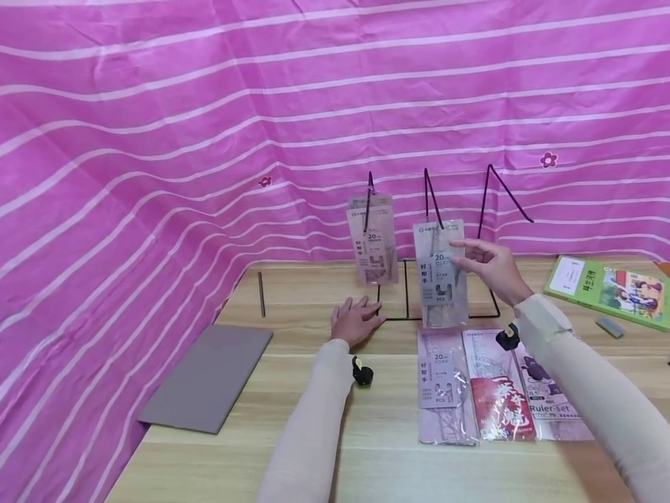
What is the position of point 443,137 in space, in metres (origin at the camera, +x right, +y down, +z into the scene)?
(0.209, -0.246, 0.608)

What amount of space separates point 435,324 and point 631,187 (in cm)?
52.0

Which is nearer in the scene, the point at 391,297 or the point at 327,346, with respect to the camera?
the point at 327,346

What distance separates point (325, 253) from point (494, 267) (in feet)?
1.52

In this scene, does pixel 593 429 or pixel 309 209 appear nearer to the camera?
pixel 593 429

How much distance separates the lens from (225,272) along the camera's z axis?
80.2 cm

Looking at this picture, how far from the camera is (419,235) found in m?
0.53

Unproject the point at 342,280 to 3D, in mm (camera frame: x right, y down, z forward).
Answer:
(19, 80, 799)

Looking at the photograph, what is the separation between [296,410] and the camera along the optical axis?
0.44 metres

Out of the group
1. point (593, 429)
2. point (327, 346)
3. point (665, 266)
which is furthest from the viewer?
point (665, 266)

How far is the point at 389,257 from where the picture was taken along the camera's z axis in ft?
2.14

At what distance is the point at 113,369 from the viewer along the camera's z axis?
53.2 centimetres

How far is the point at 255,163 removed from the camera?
680mm

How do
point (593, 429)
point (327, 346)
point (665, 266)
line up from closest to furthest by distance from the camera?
point (593, 429) → point (327, 346) → point (665, 266)

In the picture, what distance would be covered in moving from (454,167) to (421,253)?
0.25m

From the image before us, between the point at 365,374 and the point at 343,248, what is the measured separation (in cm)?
36.2

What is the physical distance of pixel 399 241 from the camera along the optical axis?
0.75m

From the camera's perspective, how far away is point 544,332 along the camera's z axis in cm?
40.3

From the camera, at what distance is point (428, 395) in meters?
0.52

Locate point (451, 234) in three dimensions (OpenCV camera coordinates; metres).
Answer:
(0.192, -0.032, 0.516)

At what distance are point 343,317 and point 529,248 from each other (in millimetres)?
479

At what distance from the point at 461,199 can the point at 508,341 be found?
0.35 meters

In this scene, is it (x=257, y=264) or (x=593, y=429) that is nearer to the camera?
(x=593, y=429)
